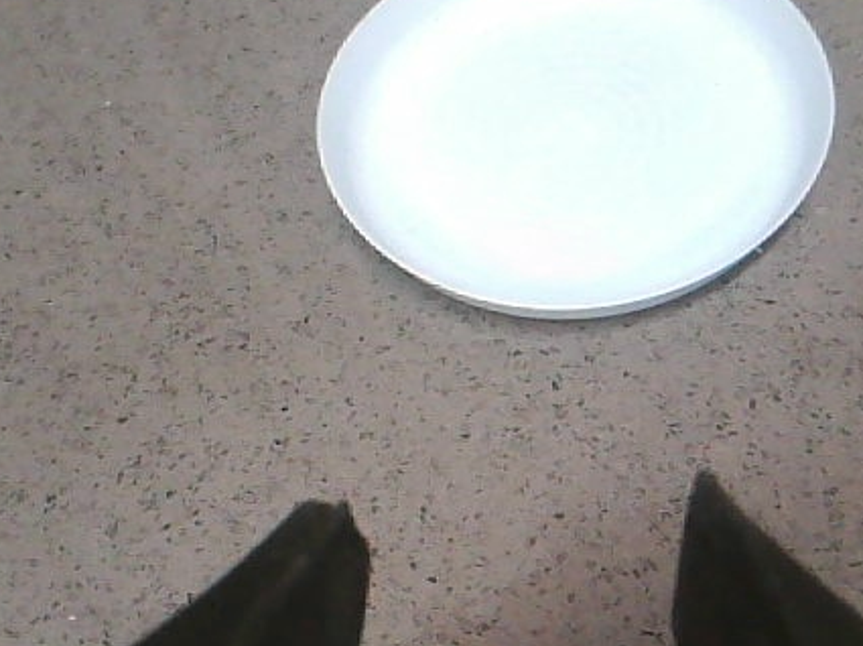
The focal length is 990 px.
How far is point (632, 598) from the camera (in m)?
0.282
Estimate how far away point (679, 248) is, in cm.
33.8
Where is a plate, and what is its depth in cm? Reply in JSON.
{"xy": [575, 116], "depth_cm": 37.4}
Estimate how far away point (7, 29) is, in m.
0.436
